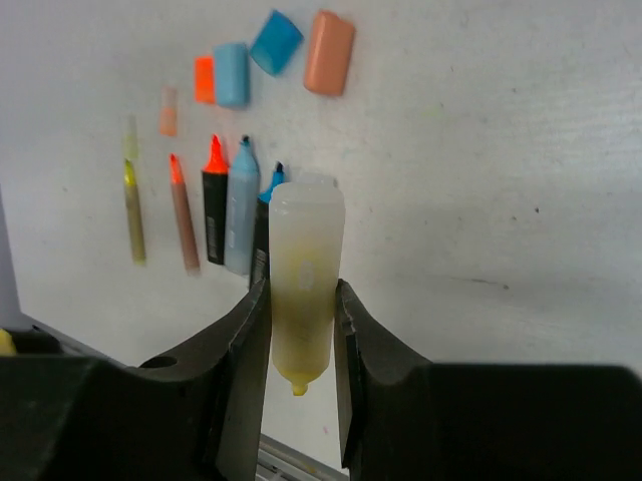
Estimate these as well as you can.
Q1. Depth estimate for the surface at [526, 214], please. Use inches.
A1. 7.4 inches

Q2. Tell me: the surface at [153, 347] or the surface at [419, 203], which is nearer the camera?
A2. The surface at [419, 203]

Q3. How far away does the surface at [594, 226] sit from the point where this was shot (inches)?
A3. 6.8 inches

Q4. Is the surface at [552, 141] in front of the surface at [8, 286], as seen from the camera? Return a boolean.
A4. True

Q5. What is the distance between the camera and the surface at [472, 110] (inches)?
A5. 7.6 inches

